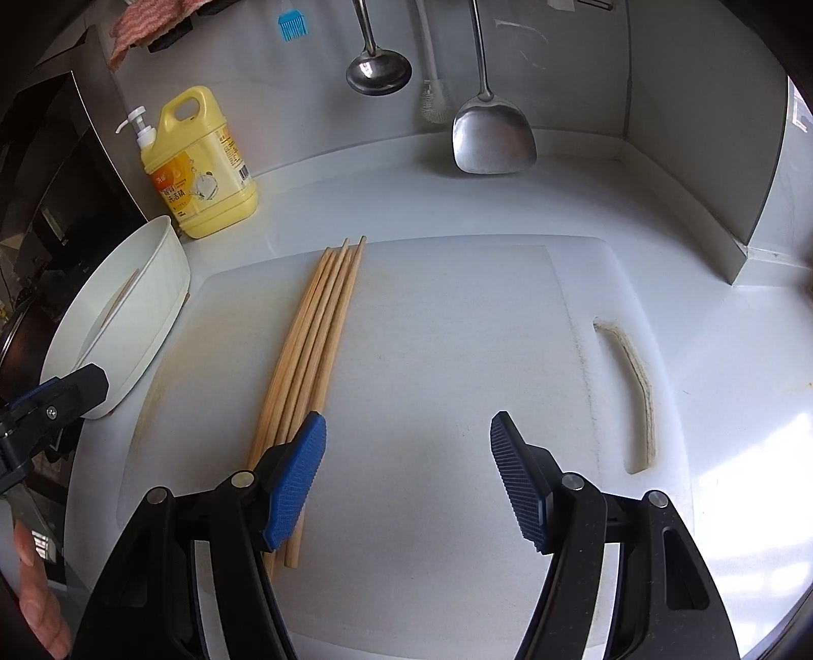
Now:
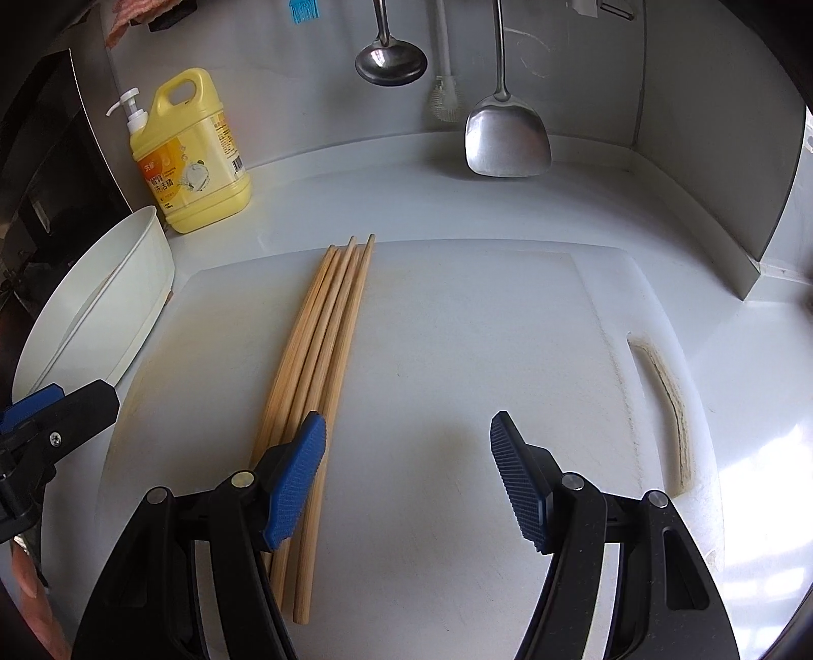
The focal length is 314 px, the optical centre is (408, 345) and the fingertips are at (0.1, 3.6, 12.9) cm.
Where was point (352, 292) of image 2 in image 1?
[343, 291]
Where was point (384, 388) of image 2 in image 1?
[366, 377]
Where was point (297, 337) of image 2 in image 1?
[294, 334]
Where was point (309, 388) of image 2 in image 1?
[303, 381]
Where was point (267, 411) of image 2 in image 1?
[265, 406]
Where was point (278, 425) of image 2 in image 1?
[274, 419]
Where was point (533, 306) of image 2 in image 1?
[504, 296]
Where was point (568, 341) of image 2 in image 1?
[534, 327]
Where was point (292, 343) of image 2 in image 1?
[290, 341]
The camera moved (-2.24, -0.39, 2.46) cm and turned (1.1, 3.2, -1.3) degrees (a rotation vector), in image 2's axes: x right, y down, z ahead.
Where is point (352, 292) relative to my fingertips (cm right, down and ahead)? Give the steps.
In image 1: (343, 291)
Lens distortion: small
Without the rotation = (343, 291) rotated by (-1.1, -3.2, 1.3) degrees = (326, 295)
Parallax in x = 326 − 352 = -26 px
Pixels from centre = 326 − 408 = -82 px
Depth = (focal length × move right − pixels from centre × move ahead) ÷ parallax = (314 × (-2.24) − (-82) × 2.46) ÷ (-26) = (-703.36 − (-201.72)) ÷ (-26) = -501.64 ÷ (-26) = 19.3 cm
Right of the camera = (x − centre x) × depth ÷ focal length = (352 − 408) × 19.3 ÷ 314 = -3.4 cm
Down from the camera = (y − centre y) × depth ÷ focal length = (292 − 345) × 19.3 ÷ 314 = -3.3 cm
From the fingertips = (right, down, depth) − fingertips = (-3.4, -3.3, 19.3) − (0.1, 3.6, 12.9) = (-3.5, -6.9, 6.4) cm
If I closed now, would that point be between the fingertips? no
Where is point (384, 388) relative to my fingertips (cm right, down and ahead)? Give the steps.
In image 1: (366, 377)
Lens distortion: small
Without the rotation = (366, 377) rotated by (-1.1, -3.2, 1.3) degrees = (347, 382)
Parallax in x = 347 − 384 = -37 px
Pixels from centre = 347 − 408 = -61 px
Depth = (focal length × move right − pixels from centre × move ahead) ÷ parallax = (314 × (-2.24) − (-61) × 2.46) ÷ (-37) = (-703.36 − (-150.06)) ÷ (-37) = -553.3 ÷ (-37) = 15.0 cm
Right of the camera = (x − centre x) × depth ÷ focal length = (384 − 408) × 15.0 ÷ 314 = -1.1 cm
Down from the camera = (y − centre y) × depth ÷ focal length = (388 − 345) × 15.0 ÷ 314 = 2.1 cm
From the fingertips = (right, down, depth) − fingertips = (-1.1, 2.1, 15.0) − (0.1, 3.6, 12.9) = (-1.2, -1.5, 2.1) cm
If I closed now, would that point be between the fingertips? no
